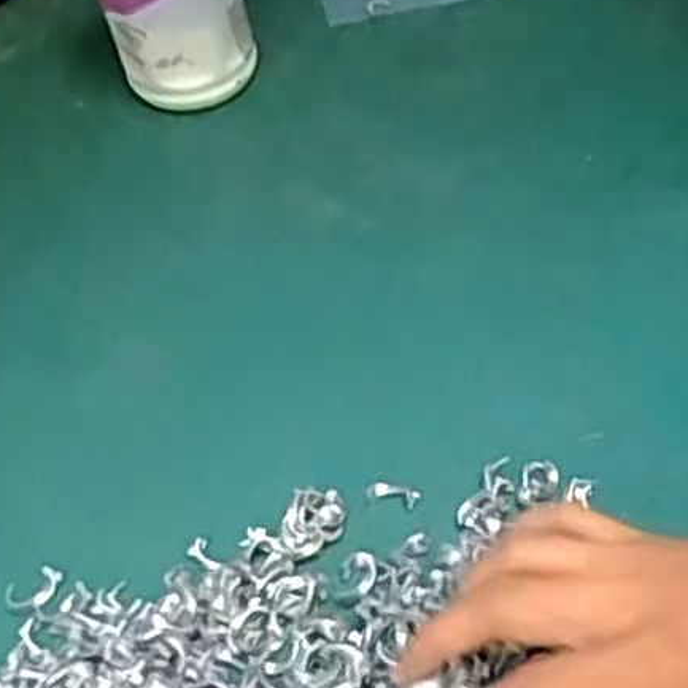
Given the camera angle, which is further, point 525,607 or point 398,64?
point 398,64

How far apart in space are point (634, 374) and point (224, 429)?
0.167m

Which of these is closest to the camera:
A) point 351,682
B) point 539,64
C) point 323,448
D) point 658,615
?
point 658,615

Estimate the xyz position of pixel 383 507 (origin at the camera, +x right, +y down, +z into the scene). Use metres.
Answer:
(0.016, 0.060, 0.393)

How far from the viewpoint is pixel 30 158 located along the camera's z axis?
0.536m

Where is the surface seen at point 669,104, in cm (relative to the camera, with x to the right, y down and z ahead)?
(16.5, -12.2, 50.6)

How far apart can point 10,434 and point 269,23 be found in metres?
0.259

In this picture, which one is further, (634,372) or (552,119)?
(552,119)

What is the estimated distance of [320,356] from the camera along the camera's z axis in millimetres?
450

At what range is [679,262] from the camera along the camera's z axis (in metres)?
0.450

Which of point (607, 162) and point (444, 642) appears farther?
point (607, 162)

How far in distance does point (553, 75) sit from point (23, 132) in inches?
10.63

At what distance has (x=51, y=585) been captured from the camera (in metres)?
0.396

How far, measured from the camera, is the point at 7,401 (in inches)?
17.54

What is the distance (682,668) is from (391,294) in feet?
0.730

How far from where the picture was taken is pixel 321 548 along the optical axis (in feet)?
1.270

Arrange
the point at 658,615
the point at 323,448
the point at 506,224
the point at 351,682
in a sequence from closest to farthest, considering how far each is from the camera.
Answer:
the point at 658,615
the point at 351,682
the point at 323,448
the point at 506,224

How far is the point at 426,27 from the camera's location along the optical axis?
1.841ft

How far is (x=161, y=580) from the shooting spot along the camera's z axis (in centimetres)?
39.1

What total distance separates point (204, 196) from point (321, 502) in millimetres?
181

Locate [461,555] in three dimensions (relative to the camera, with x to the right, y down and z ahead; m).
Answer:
(0.042, 0.073, 0.366)

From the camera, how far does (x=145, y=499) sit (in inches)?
16.16

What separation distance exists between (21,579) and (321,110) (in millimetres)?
263
